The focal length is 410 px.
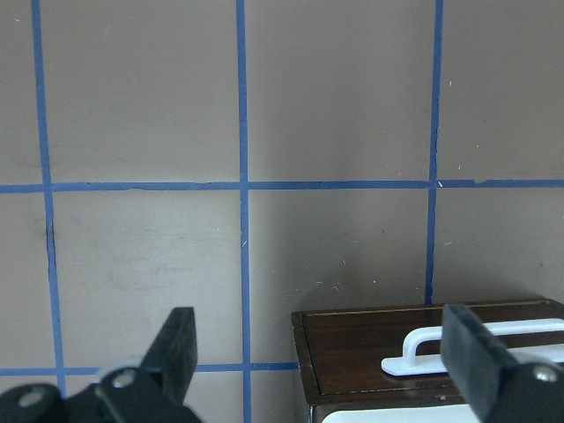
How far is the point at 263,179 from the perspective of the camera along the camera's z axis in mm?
514

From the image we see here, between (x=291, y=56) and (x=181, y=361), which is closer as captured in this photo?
(x=181, y=361)

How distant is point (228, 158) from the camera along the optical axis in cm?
50.9

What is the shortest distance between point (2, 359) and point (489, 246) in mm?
643

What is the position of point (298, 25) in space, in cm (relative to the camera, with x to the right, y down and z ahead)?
(1.1, -22.4, 49.7)

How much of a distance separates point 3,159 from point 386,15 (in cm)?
49.6

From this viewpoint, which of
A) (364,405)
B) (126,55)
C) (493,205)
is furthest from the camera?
(493,205)

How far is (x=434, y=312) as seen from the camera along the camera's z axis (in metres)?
0.516

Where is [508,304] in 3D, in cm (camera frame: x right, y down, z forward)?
(28.3, 12.2, 53.2)

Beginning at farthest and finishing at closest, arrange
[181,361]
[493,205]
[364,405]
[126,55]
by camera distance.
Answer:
1. [493,205]
2. [126,55]
3. [364,405]
4. [181,361]

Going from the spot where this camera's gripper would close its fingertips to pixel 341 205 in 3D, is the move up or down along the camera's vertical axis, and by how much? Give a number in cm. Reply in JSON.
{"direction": "up", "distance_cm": 4.4}

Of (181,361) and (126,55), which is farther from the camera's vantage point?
(126,55)

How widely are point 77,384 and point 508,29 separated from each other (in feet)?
2.323

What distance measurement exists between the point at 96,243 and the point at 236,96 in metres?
0.252

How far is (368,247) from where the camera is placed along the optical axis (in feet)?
1.734

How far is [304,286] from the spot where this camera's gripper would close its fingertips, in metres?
0.375

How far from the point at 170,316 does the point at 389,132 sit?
435 mm

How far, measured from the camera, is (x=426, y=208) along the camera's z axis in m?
0.527

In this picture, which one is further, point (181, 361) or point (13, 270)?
point (13, 270)

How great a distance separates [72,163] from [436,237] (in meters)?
0.464

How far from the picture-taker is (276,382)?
54.1 centimetres

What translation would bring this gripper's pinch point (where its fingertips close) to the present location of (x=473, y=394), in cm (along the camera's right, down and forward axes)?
(4.1, 1.4, -4.2)

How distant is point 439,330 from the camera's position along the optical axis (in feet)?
1.213

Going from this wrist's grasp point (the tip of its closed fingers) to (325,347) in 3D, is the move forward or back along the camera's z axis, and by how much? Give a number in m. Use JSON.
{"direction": "forward", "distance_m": 0.269}

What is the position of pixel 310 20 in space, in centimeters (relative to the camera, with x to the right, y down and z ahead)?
(2.6, -22.9, 49.7)

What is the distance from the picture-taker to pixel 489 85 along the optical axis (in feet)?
1.692

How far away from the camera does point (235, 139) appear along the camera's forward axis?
0.508 metres
